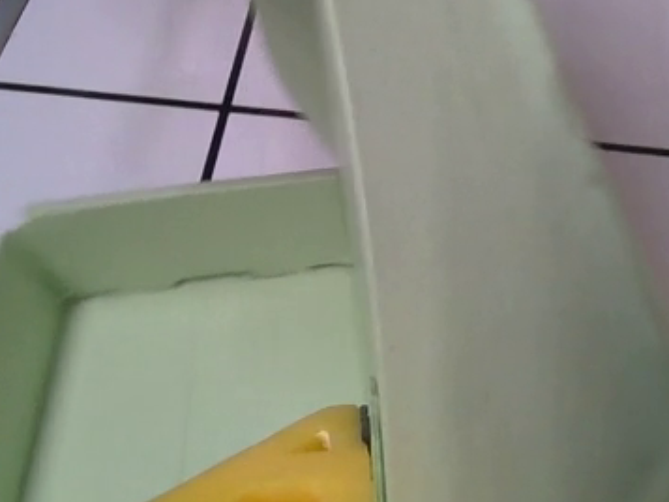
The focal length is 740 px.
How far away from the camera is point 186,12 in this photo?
31.7 cm

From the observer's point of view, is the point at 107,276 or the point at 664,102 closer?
the point at 107,276

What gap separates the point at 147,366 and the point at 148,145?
8.8 centimetres

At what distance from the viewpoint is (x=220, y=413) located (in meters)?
0.23

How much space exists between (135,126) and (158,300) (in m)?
0.08

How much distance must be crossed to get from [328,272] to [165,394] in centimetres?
6.4

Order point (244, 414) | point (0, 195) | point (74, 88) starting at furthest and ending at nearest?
point (74, 88)
point (0, 195)
point (244, 414)

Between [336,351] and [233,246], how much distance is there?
0.05 meters

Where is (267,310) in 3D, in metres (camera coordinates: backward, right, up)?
(-0.248, -0.022, -0.019)

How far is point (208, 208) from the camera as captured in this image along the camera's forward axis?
0.23 m

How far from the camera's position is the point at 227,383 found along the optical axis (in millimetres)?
237

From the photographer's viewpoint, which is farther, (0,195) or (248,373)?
(0,195)

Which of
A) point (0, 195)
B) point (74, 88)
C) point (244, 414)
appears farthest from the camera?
point (74, 88)

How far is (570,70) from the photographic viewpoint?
0.979ft

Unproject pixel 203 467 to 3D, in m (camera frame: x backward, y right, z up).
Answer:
(-0.226, -0.038, -0.063)

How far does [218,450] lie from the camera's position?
0.747ft

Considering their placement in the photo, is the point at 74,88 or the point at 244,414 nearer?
the point at 244,414

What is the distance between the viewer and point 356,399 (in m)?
0.23

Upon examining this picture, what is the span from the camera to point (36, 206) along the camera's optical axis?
273mm

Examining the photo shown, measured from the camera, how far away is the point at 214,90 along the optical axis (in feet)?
0.97

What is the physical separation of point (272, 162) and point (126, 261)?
68mm

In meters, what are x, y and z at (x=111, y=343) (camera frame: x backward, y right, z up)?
(-0.245, -0.071, -0.029)

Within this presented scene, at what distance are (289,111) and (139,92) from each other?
2.40 inches
